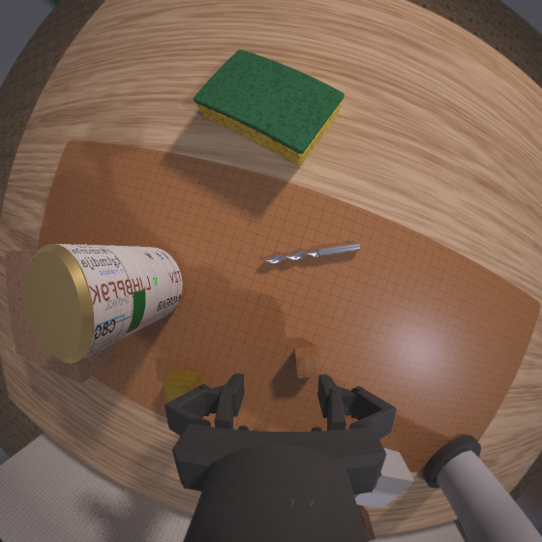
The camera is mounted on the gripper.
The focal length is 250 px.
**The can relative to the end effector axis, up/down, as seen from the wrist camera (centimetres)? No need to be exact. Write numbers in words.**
up seven centimetres

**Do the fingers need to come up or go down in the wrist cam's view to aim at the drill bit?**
up

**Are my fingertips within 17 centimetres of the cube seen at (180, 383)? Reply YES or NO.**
YES

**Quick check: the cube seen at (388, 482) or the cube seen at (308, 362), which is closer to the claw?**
the cube seen at (308, 362)

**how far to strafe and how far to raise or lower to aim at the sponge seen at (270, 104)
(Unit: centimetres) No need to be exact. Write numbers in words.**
left one centimetre, up twenty-one centimetres

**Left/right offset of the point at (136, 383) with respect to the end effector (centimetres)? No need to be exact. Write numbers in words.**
left sixteen centimetres

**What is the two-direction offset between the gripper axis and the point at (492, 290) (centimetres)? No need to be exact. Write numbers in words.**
right twenty-three centimetres, up six centimetres

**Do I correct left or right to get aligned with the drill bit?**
right

